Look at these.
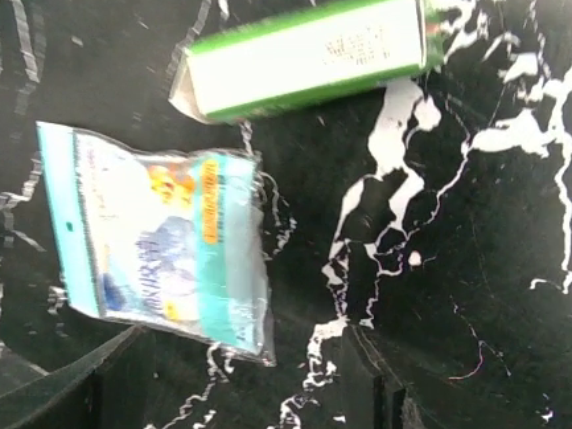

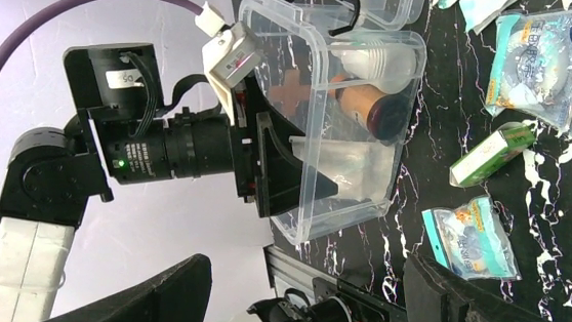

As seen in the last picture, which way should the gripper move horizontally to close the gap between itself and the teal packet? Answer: right
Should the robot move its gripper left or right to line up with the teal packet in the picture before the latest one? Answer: left
